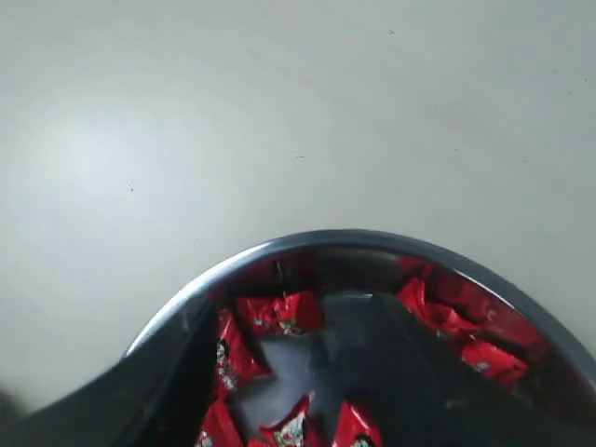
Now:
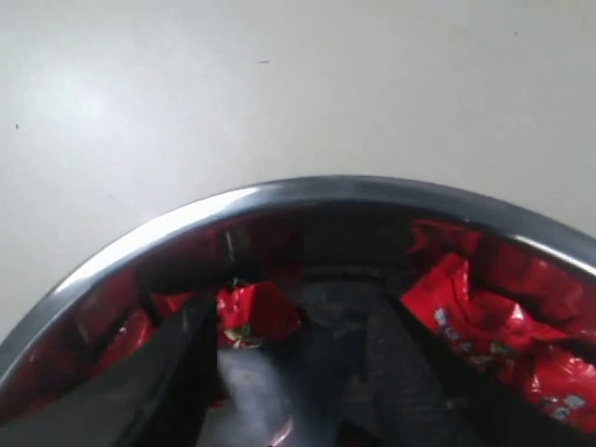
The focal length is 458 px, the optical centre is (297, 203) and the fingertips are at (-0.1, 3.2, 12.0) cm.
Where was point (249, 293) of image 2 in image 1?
[296, 298]
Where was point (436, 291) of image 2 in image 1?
[405, 300]
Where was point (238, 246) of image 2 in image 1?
[285, 271]
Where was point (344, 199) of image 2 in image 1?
[353, 243]
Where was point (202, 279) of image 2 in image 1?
[263, 291]
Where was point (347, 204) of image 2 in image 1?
[355, 246]
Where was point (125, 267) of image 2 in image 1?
[220, 281]
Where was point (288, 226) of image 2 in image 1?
[317, 259]
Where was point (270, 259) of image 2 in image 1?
[304, 280]
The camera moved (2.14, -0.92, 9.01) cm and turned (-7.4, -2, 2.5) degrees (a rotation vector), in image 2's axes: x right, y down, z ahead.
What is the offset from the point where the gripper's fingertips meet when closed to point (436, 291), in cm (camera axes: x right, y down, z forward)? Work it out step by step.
Same point in image 1: (405, 300)
Lens distortion: small
Without the rotation = (405, 300) rotated by (7.4, 2, -2.5) degrees = (423, 235)
Parallax in y = 235 - 291 = -56 px
Pixels from centre = 235 - 203 = 32 px
Depth = (focal length * move down - pixels from centre * move ahead) / parallax = (458 * (-0.92) - 32 * 9.01) / (-56) = (-421.36 - 288.32) / (-56) = -709.68 / (-56) = 12.7 cm
Right of the camera = (x - centre x) * depth / focal length = (436 - 297) * 12.7 / 458 = 3.9 cm
Down from the camera = (y - centre y) * depth / focal length = (291 - 203) * 12.7 / 458 = 2.4 cm
Offset = (right, down, depth) - fingertips = (3.9, 2.4, 12.7) - (-0.1, 3.2, 12.0) = (4.0, -0.8, 0.7) cm
Between the fingers? maybe
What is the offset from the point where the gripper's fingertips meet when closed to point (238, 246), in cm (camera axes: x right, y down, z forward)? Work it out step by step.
Same point in image 1: (285, 271)
Lens distortion: small
Without the rotation = (285, 271) rotated by (7.4, 2, -2.5) degrees = (303, 211)
Parallax in x = 303 - 238 = 65 px
Pixels from centre = 303 - 297 = 6 px
Depth = (focal length * move right - pixels from centre * move ahead) / parallax = (458 * 2.14 - 6 * 9.01) / 65 = (980.12 - 54.06) / 65 = 926.06 / 65 = 14.2 cm
Right of the camera = (x - centre x) * depth / focal length = (238 - 297) * 14.2 / 458 = -1.8 cm
Down from the camera = (y - centre y) * depth / focal length = (246 - 203) * 14.2 / 458 = 1.3 cm
Offset = (right, down, depth) - fingertips = (-1.8, 1.3, 14.2) - (-0.1, 3.2, 12.0) = (-1.7, -1.9, 2.2) cm
Between the fingers? no
